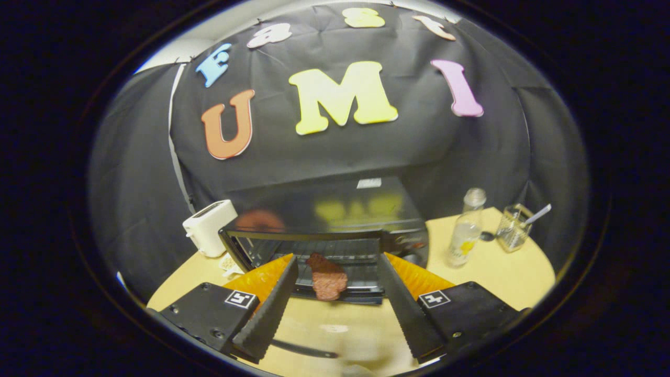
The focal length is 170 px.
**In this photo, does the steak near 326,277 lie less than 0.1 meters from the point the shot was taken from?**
No.

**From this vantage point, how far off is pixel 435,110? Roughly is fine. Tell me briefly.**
It's 0.45 meters away.

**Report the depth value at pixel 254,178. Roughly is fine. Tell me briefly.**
About 0.63 meters from the camera.

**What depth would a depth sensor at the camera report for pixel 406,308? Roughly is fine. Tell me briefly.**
It's 0.07 meters away.

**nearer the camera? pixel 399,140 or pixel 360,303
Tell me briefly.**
Going with pixel 360,303.

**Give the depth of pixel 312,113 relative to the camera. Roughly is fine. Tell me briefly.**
Roughly 0.53 meters from the viewpoint.

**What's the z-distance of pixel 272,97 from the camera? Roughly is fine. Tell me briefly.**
About 0.52 meters from the camera.

